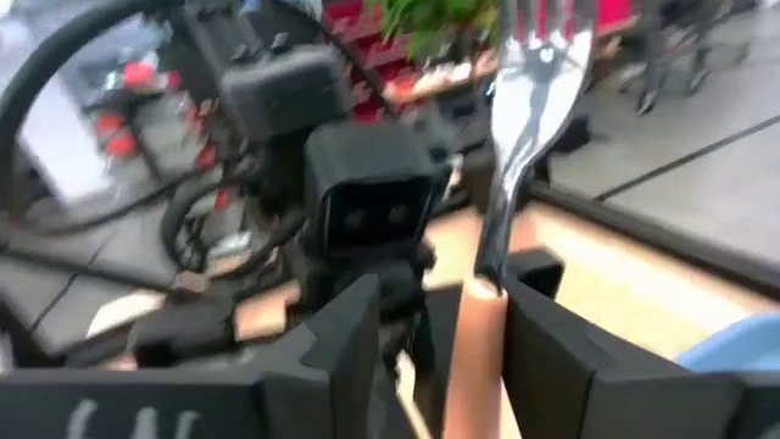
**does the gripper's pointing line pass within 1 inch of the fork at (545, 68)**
no

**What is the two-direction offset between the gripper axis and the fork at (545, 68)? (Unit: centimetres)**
3.2 centimetres to the right / 5.7 centimetres up

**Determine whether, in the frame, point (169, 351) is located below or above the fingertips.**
below

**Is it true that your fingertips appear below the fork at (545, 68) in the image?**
yes

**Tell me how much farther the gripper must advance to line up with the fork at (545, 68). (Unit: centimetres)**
2.1 centimetres

